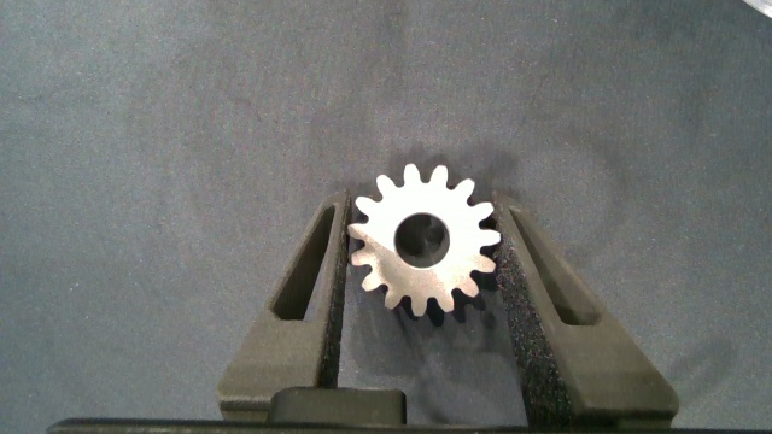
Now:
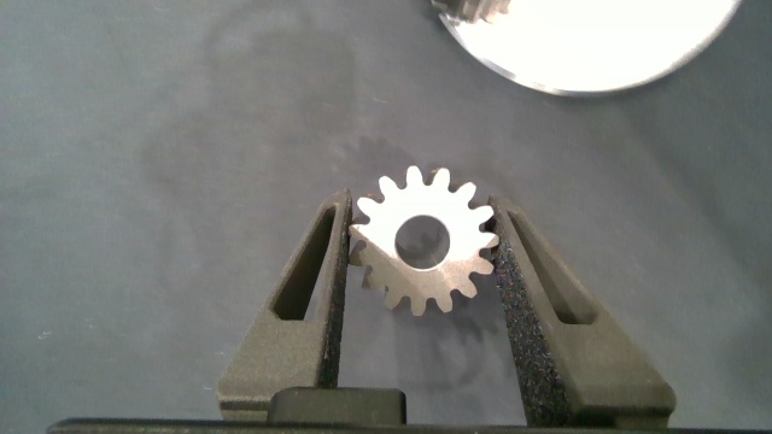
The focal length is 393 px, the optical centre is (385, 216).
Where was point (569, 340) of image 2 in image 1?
on the gripper
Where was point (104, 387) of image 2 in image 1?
[145, 366]
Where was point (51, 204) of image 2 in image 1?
[89, 121]
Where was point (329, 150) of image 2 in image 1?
[477, 89]
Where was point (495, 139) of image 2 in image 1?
[711, 100]
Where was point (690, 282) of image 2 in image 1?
out of view
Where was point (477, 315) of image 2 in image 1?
[641, 335]
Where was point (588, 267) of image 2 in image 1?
out of view
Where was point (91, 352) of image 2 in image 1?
[130, 320]
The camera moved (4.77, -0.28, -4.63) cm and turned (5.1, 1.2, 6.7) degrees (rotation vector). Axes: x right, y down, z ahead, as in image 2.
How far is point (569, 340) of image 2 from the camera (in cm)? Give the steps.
In image 1: it moves with the camera, so can't triangulate
Estimated depth ~ 7.2 cm
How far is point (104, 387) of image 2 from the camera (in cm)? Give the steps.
In image 1: (145, 366)
Lens distortion: small
Without the rotation = (145, 366) rotated by (-5.1, -1.2, -6.7) degrees = (145, 439)
Parallax in y = 439 - 387 = 52 px
Pixels from centre = 439 - 216 = 223 px
Depth = (focal length * move down - pixels from centre * move ahead) / parallax = (393 * (-0.28) - 223 * (-4.63)) / 52 = (-110.04 - (-1032.49)) / 52 = 922.45 / 52 = 17.7 cm
